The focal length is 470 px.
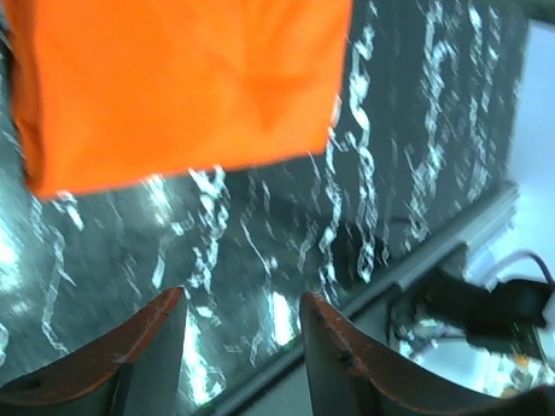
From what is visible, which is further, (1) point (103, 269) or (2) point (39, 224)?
(1) point (103, 269)

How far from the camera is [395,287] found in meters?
0.556

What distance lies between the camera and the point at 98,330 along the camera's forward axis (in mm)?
267

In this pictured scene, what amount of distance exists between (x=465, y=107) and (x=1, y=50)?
0.505 m

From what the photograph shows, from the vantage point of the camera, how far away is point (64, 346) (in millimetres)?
253

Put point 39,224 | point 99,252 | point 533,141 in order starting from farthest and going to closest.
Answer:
1. point 533,141
2. point 99,252
3. point 39,224

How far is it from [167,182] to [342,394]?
0.692 feet

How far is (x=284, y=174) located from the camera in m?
0.358

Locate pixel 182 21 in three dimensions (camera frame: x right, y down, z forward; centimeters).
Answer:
(-4.6, -8.9, 22.7)

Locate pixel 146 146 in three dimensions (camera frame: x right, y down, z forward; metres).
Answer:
(-0.068, -0.032, 0.243)

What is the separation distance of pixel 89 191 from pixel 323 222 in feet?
0.725

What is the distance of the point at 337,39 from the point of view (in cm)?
31.9

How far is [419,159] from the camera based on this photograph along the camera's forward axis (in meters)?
0.517

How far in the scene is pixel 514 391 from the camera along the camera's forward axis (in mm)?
1239

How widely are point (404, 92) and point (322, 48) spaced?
17.9cm

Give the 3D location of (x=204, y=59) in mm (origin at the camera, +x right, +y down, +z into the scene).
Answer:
(-37, -75, 241)

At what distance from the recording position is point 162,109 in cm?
23.8

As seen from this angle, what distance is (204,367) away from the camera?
34.3 cm

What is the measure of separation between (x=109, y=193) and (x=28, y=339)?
0.291 ft

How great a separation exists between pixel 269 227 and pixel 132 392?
0.277 m

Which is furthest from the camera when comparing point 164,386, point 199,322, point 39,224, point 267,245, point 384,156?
point 384,156

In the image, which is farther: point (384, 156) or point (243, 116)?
point (384, 156)

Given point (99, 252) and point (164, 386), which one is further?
point (99, 252)
